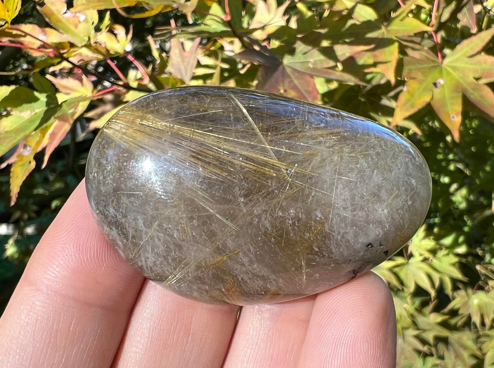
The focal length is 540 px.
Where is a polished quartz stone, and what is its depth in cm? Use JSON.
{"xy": [251, 192], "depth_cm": 8.8}
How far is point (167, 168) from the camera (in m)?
0.088
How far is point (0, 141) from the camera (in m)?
0.100
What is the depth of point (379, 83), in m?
0.111
